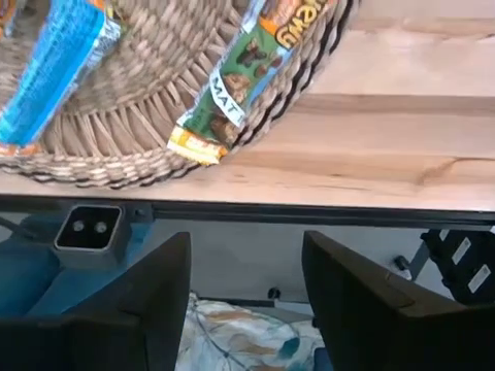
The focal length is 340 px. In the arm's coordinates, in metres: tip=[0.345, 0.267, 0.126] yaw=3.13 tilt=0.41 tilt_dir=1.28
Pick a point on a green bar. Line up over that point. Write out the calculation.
Green bar: pixel (248, 76)
Where the gripper would land: (258, 88)
Error right in the picture: about -0.006 m
Error up in the picture: about 0.008 m
Picture right, in the arm's axes = (cos(yaw), sin(yaw)) = (cos(3.13), sin(3.13)) = (-1.000, 0.012)
Picture up, in the arm's axes = (-sin(yaw), cos(yaw)) = (-0.012, -1.000)
Move = error right * picture right + error up * picture up = -0.006 * (-1.000, 0.012) + 0.008 * (-0.012, -1.000) = (0.006, -0.008) m
New position = tip + move = (0.345, 0.267) + (0.006, -0.008) = (0.351, 0.259) m
Length of the move = sqrt(0.006^2 + (-0.008)^2) = 0.010 m
Already lined up (within 0.02 m)? 0.010 < 0.02, so yes
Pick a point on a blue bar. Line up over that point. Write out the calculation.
Blue bar: pixel (48, 71)
Where the gripper would land: (258, 88)
Error right in the picture: about -0.115 m
Error up in the picture: about 0.010 m
Picture right, in the arm's axes = (cos(yaw), sin(yaw)) = (cos(3.13), sin(3.13)) = (-1.000, 0.012)
Picture up, in the arm's axes = (-sin(yaw), cos(yaw)) = (-0.012, -1.000)
Move = error right * picture right + error up * picture up = -0.115 * (-1.000, 0.012) + 0.010 * (-0.012, -1.000) = (0.115, -0.011) m
New position = tip + move = (0.345, 0.267) + (0.115, -0.011) = (0.460, 0.256) m
Length of the move = sqrt(0.115^2 + (-0.011)^2) = 0.116 m
Already lined up (within 0.02 m)? 0.116 >= 0.02, so no
